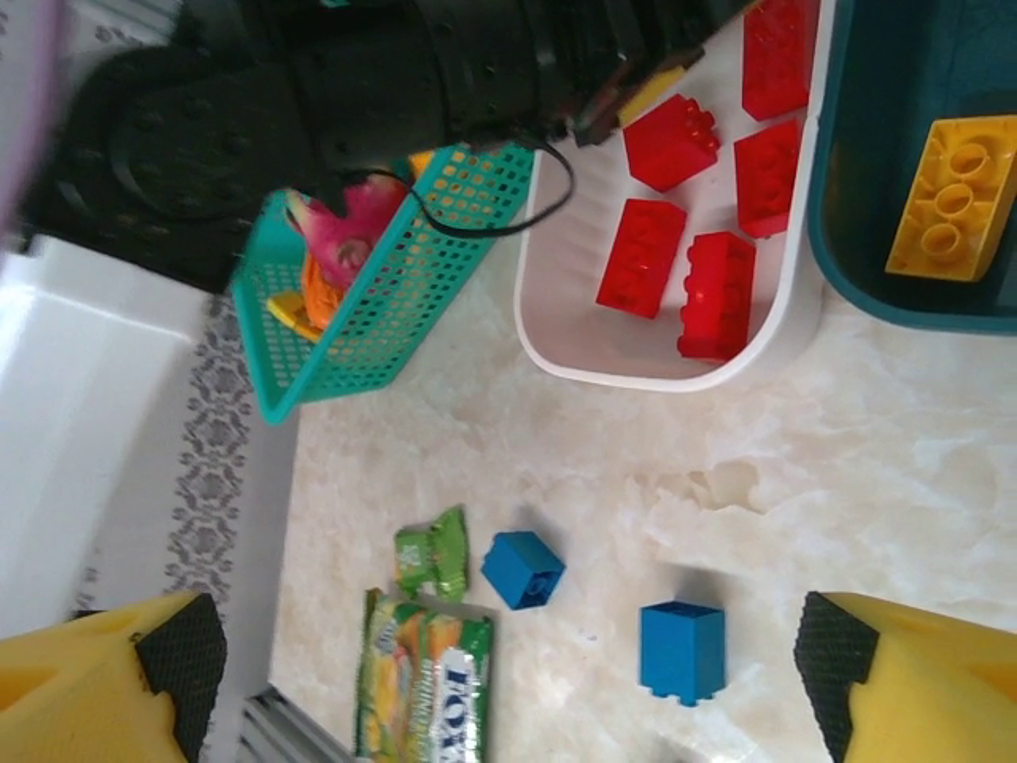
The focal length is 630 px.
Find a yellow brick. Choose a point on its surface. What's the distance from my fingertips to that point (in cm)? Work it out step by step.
Where the fingertips would meet: at (513, 624), depth ≈ 9.3 cm
Yellow brick: at (954, 191), depth ≈ 24.8 cm
Ahead = object depth − fingertip depth = 24.8 − 9.3 = 15.5 cm
Right of the fingertips ≈ 17.8 cm
Down from the fingertips ≈ -11.4 cm
Total distance = √(ahead² + right² + down²) = √(15.5² + 17.8² + (-11.4)²) = 26.2 cm
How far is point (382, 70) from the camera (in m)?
0.209
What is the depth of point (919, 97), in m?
0.277
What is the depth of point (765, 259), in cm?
32.3
